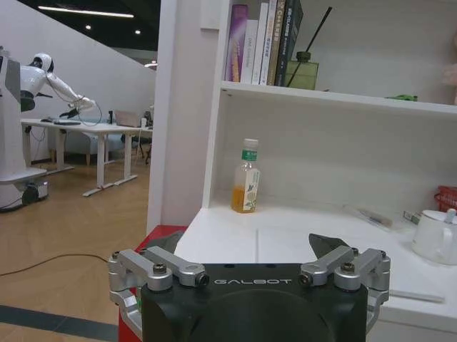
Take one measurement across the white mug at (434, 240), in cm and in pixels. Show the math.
Physical size ~ 11.1 cm
Edge pixels: (434, 211), (434, 261)
Size in the image = 261 - 211 = 50 px
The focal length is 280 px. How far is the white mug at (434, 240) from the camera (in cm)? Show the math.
Distance from the camera = focal length * physical size / size in the image = 280 * 11.1 / 50 = 62.2 cm
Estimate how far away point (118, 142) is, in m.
4.976
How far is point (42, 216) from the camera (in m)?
2.398
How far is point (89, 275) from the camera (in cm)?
167.2
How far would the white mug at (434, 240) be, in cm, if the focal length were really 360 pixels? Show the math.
Distance from the camera = focal length * physical size / size in the image = 360 * 11.1 / 50 = 79.9 cm
